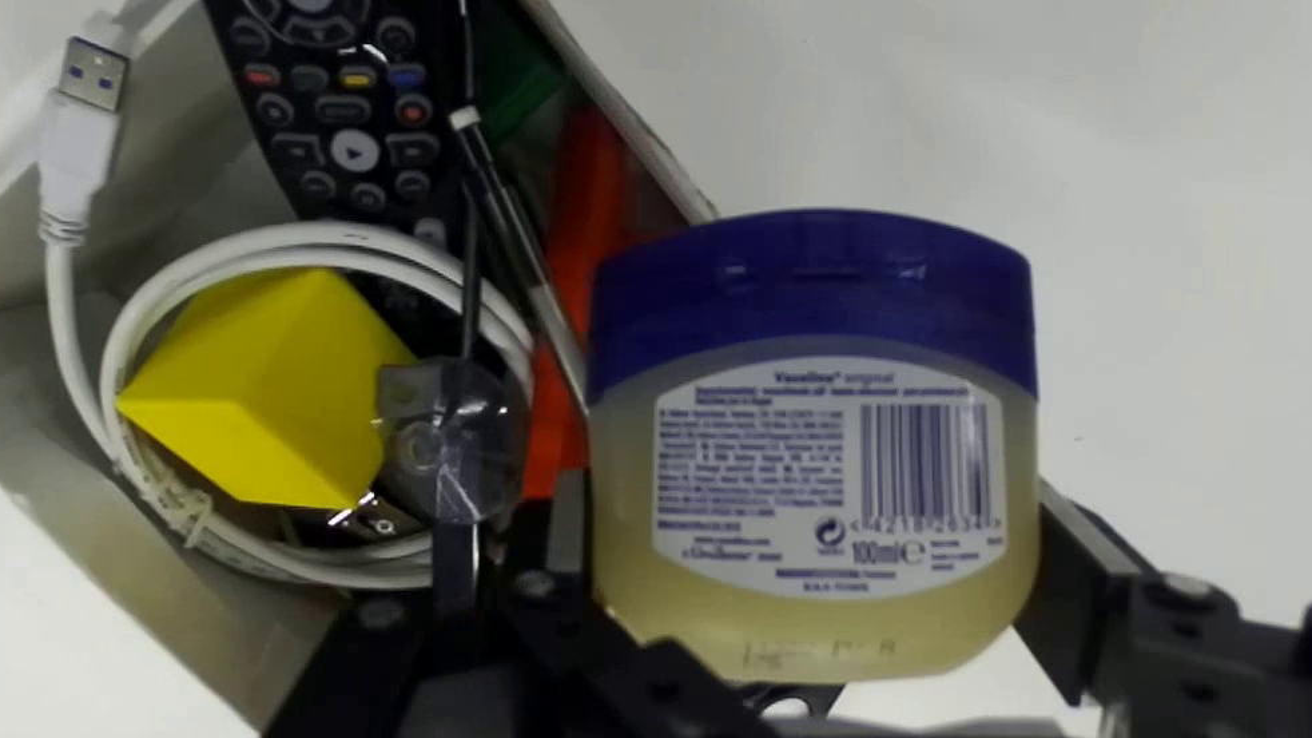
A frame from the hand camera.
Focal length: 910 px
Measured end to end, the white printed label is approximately 51 millimeters.
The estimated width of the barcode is 20 millimeters.
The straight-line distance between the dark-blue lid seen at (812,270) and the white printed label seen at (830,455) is 27 millimeters.
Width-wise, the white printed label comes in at 35 millimeters.
